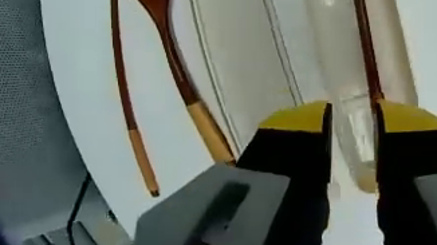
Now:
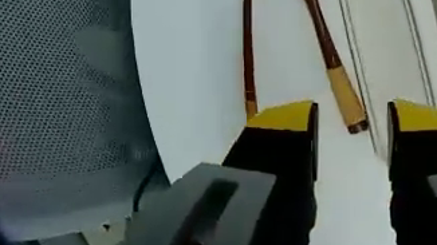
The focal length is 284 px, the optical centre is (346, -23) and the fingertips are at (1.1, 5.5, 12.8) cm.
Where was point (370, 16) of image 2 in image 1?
[228, 32]
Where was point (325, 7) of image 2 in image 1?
[178, 31]
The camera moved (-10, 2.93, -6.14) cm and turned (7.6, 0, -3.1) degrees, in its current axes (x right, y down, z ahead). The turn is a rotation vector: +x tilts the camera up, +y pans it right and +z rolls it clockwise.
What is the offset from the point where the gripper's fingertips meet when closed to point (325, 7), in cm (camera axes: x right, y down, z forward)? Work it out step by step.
Same point in image 1: (178, 31)
Lens distortion: too large to triangulate
Depth: about 22.3 cm
Right of the camera = (x - centre x) * depth / focal length = (325 - 346) * 22.3 / 284 = -1.6 cm
Down from the camera = (y - centre y) * depth / focal length = (7 - (-23)) * 22.3 / 284 = 2.4 cm
Offset = (right, down, depth) - fingertips = (-1.6, 2.4, 22.3) - (1.1, 5.5, 12.8) = (-2.7, -3.1, 9.5) cm
Between the fingers? no
